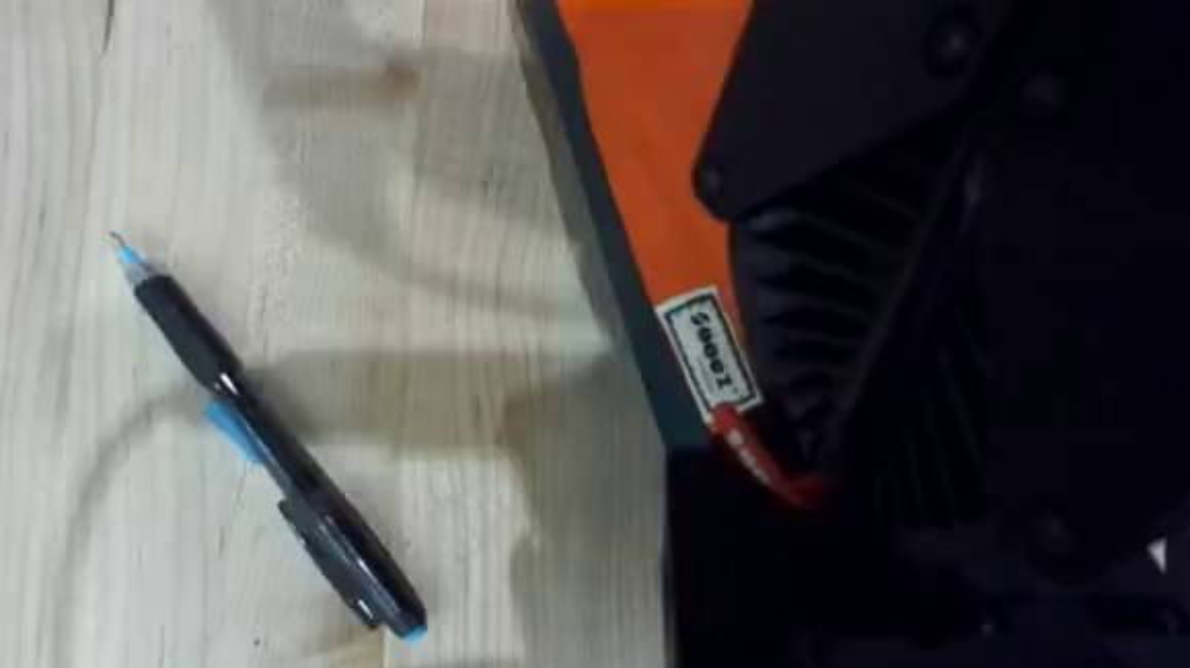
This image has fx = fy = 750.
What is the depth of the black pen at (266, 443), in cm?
22.4
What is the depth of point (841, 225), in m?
0.14
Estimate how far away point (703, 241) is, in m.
0.18
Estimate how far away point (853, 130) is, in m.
0.13
